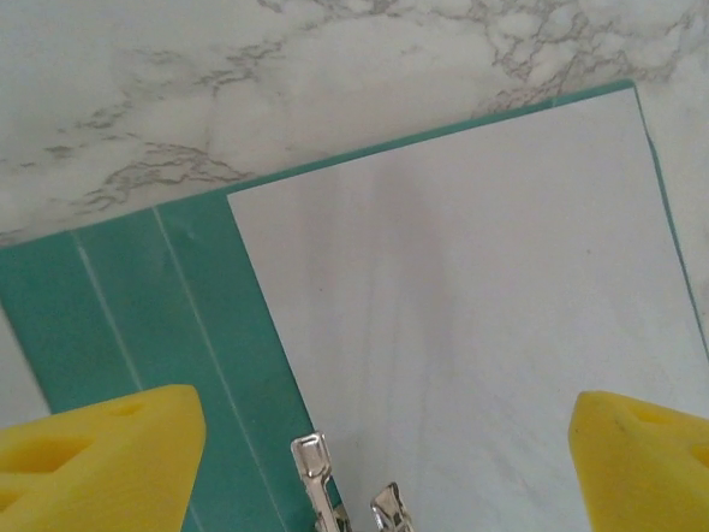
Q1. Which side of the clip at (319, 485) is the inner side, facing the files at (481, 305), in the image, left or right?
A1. right

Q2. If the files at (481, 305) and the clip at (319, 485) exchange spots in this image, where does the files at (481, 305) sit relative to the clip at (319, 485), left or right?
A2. left

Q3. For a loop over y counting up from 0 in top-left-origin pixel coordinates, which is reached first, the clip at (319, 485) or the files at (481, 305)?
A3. the files

